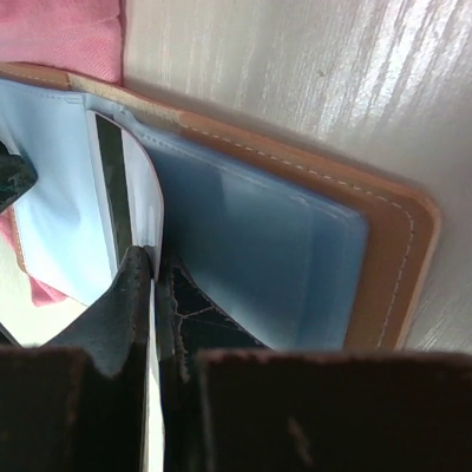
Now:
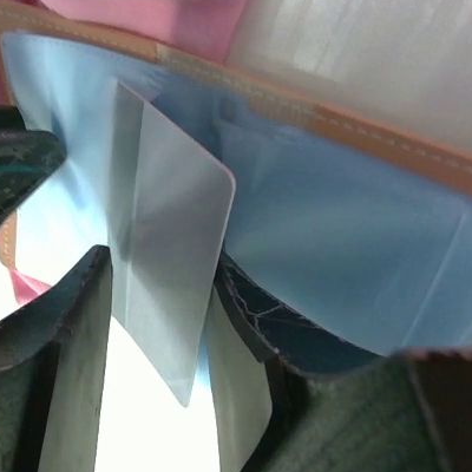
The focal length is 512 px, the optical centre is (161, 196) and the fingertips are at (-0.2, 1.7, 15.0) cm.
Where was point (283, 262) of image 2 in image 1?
[212, 262]
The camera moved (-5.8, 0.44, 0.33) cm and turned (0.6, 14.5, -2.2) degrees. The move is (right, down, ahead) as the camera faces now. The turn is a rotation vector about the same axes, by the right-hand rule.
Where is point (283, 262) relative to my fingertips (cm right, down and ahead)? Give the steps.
Same point in image 1: (212, 262)
Lens distortion: small
Corrected for the turn = (212, 262) rotated by (-0.6, -14.5, 2.2) degrees = (79, 267)
Disparity in x = 79 - 283 = -204 px
Pixels from centre = 79 - 161 = -82 px
Depth = (focal length * move right - pixels from centre * move ahead) / disparity = (512 * (-5.8) - (-82) * 0.33) / (-204) = (-2969.6 - (-27.06)) / (-204) = -2942.54 / (-204) = 14.4 cm
Right of the camera = (x - centre x) * depth / focal length = (283 - 161) * 14.4 / 512 = 3.4 cm
Down from the camera = (y - centre y) * depth / focal length = (262 - 196) * 14.4 / 512 = 1.9 cm
From the fingertips = (right, down, depth) - fingertips = (3.4, 1.9, 14.4) - (-0.2, 1.7, 15.0) = (3.6, 0.2, -0.6) cm
If I closed now, would that point be between the fingertips? maybe
